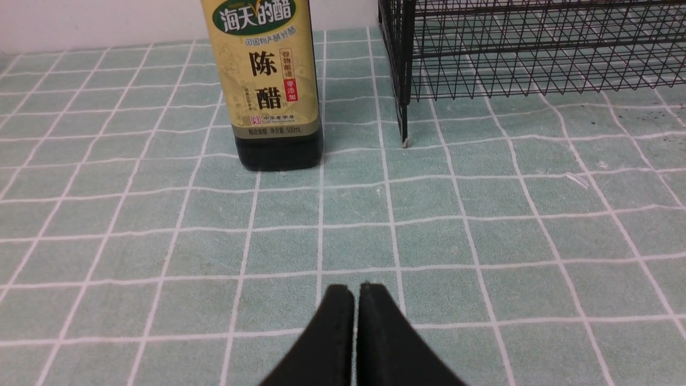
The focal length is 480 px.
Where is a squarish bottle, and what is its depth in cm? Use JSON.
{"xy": [258, 28], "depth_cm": 29.2}
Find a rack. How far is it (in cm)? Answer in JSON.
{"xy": [472, 49], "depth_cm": 50.0}
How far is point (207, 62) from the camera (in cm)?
50.9
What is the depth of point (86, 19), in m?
0.531
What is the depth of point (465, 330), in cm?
26.3
